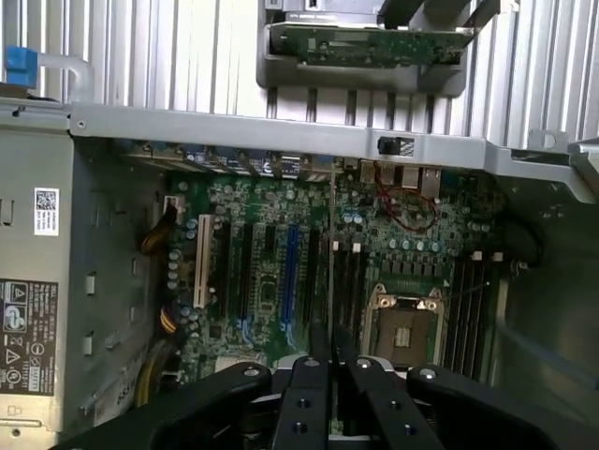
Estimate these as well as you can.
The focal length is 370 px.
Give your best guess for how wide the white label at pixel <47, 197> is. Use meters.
0.013 m
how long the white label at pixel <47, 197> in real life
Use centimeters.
2.6 cm
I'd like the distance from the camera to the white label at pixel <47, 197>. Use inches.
7.8 in
